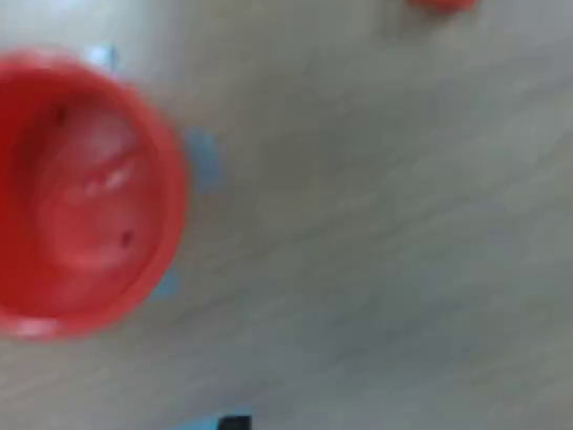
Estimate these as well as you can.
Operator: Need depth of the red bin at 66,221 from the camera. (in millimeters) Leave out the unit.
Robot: 293
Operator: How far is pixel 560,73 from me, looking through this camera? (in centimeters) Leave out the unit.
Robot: 29.1
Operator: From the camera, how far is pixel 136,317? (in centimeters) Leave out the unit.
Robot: 30.8
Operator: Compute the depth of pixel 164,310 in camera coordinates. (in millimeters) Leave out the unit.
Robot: 307
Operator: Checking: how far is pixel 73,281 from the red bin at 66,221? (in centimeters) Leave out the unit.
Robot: 2.9
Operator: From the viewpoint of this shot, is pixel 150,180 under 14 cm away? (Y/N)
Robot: N
